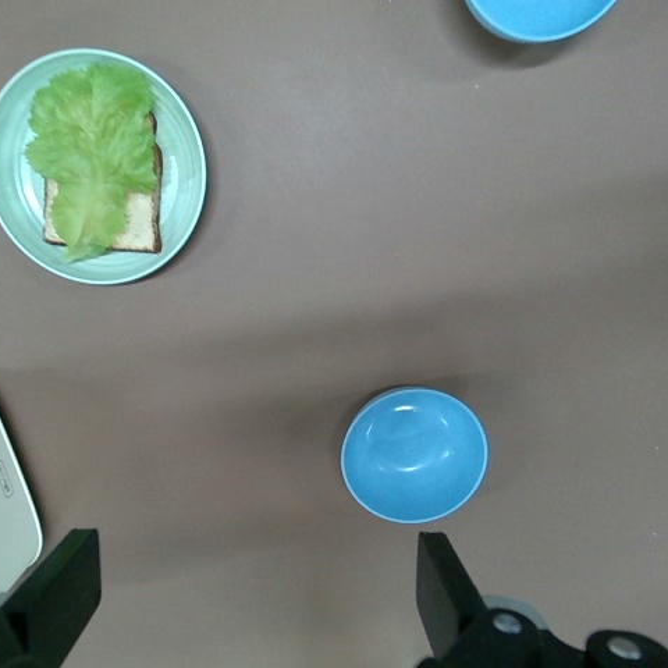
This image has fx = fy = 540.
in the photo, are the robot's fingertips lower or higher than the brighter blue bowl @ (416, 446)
lower
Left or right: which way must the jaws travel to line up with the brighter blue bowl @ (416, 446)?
right
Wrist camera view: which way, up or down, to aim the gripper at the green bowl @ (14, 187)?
up
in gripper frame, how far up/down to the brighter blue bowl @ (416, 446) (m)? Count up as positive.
-0.077
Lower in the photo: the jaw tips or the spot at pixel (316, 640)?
the spot at pixel (316, 640)
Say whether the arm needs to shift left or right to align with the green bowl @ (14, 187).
left
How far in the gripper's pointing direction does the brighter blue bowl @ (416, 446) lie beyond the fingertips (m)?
0.373
